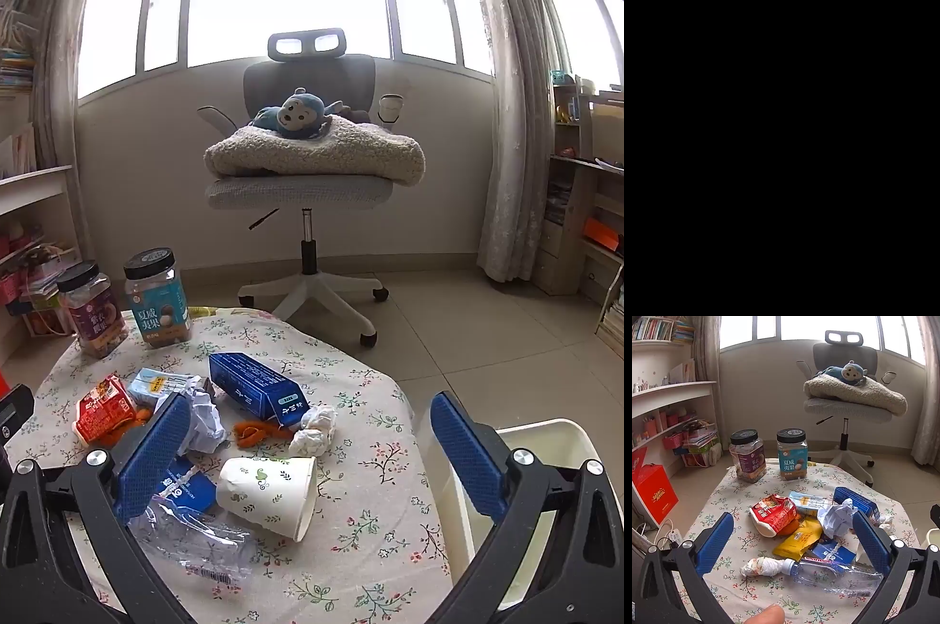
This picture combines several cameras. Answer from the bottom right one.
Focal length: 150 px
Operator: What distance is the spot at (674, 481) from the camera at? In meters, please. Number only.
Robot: 1.031
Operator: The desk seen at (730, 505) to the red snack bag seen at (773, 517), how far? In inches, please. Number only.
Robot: 7.4
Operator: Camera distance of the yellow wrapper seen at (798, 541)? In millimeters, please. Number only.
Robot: 276
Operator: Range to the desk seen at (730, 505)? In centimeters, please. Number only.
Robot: 41.1
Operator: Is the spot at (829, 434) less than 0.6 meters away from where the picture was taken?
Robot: nope
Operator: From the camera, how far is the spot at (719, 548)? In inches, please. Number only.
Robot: 3.2
